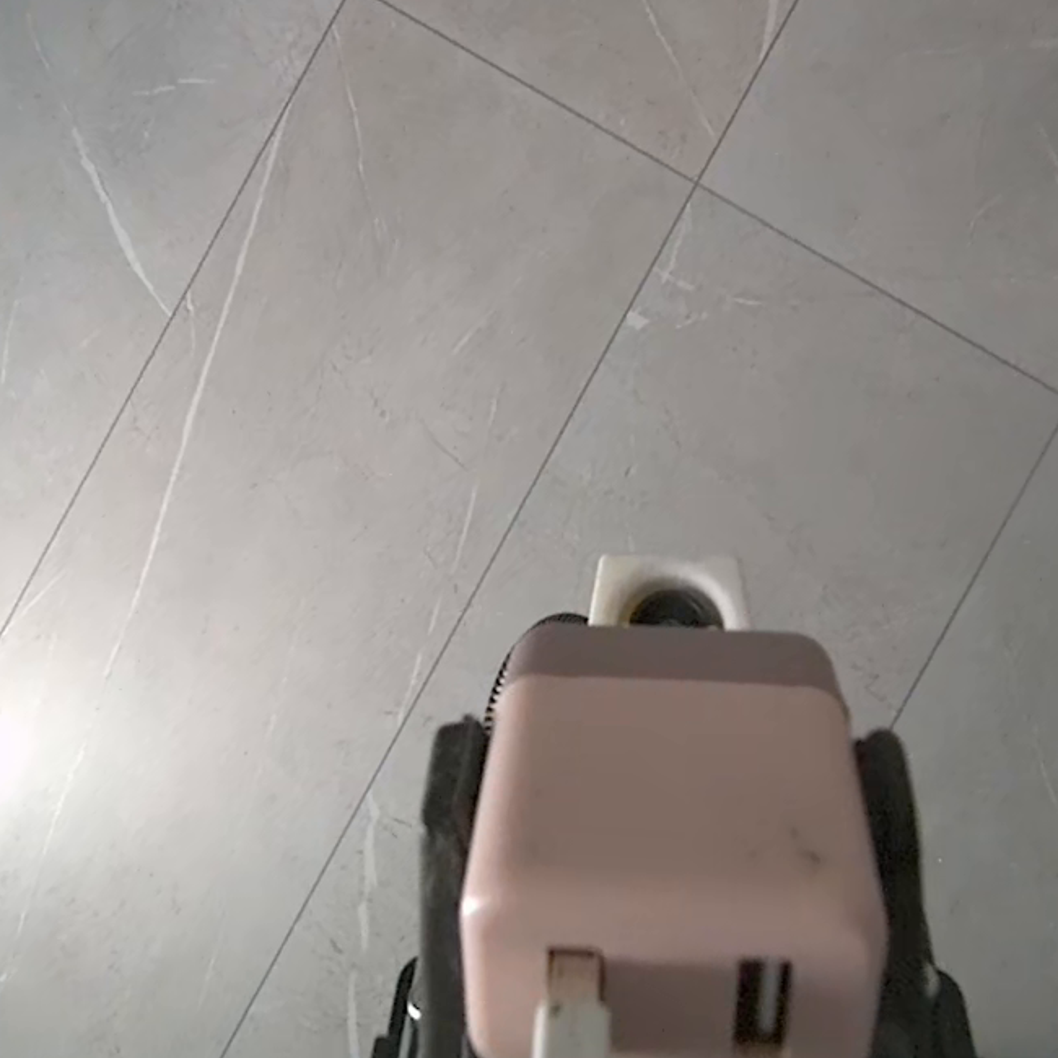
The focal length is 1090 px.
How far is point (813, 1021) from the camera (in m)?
0.099
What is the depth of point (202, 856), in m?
0.654
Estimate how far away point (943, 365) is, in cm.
64.3
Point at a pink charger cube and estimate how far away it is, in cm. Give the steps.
Pixel: (671, 832)
Edges: (470, 850), (876, 871)
Size in the image = sqrt((876 - 470)^2 + (871 - 850)^2) = 407 px
Actual size: about 3.8 cm
Depth = focal length * actual size / size in the image = 1090 * 3.8 / 407 = 10.2 cm
